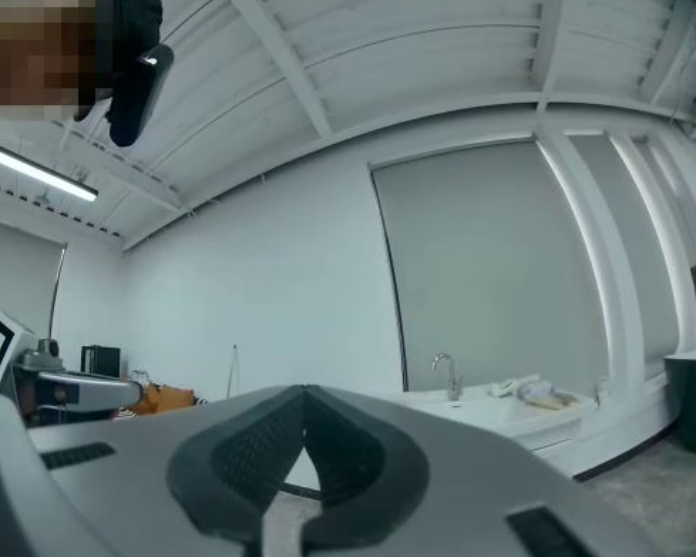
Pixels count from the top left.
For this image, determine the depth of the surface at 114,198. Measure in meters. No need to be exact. 1.61 m.
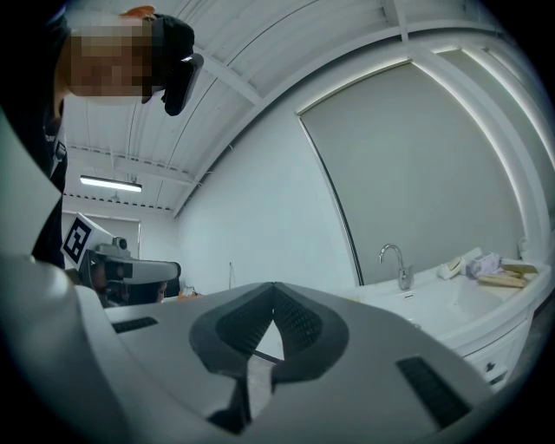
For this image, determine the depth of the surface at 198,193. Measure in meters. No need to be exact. 2.33 m.
